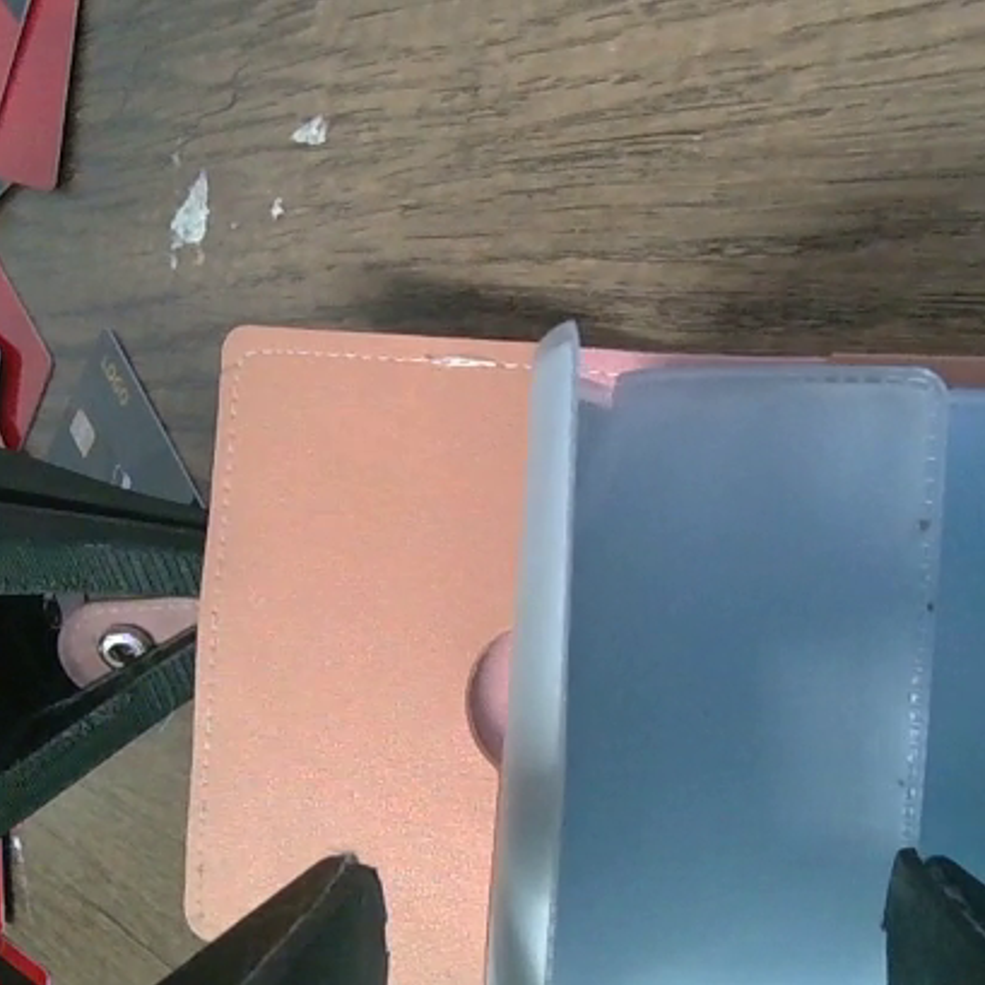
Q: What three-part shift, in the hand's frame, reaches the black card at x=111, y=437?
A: The fingertips will meet the black card at x=111, y=437 after a gripper-frame move of 128 millimeters left, 5 millimeters up and 148 millimeters forward.
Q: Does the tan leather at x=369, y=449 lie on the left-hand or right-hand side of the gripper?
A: For alignment with the tan leather at x=369, y=449, the direction of travel is left.
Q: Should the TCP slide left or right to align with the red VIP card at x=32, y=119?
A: Relative to the gripper, the red VIP card at x=32, y=119 is on the left.
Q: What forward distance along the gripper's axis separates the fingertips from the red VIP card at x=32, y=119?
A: Only counting the approach direction, the red VIP card at x=32, y=119 is forward of the fingertip plane by 194 millimeters.
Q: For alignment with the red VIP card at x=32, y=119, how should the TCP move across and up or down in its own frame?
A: In the gripper's own frame, pointing the fingers straight at the red VIP card at x=32, y=119 calls for a shift of 156 millimeters left and 77 millimeters up.
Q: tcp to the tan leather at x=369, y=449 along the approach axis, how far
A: Looking down the gripper's axis, the fingertips are behind the tan leather at x=369, y=449 by 66 millimeters.
